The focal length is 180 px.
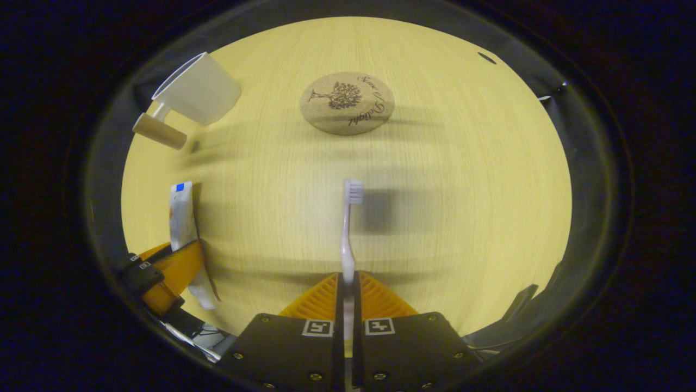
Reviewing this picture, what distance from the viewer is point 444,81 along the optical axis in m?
0.148

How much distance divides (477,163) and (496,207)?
5.8 cm

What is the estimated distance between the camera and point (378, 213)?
14.3 centimetres

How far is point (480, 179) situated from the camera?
0.141 m

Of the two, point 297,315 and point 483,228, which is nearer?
point 297,315

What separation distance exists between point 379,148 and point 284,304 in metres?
0.195

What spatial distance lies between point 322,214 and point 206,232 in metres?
0.139

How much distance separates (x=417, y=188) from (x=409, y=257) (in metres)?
0.069

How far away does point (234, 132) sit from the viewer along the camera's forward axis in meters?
0.150

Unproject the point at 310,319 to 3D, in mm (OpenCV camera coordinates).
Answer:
(-20, 70, 69)

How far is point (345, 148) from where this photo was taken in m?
0.147

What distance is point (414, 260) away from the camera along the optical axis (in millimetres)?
140

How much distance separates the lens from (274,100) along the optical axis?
151 millimetres

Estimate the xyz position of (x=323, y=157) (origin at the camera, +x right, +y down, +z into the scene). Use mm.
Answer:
(-22, -42, 147)

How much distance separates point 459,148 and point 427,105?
0.062m

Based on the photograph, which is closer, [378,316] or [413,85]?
[378,316]

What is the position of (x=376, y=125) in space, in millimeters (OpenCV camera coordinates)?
(25, -78, 146)

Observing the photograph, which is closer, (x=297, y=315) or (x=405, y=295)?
(x=297, y=315)

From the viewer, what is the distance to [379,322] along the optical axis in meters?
0.066

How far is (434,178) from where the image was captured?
5.63 inches

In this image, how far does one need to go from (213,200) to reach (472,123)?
0.302 meters
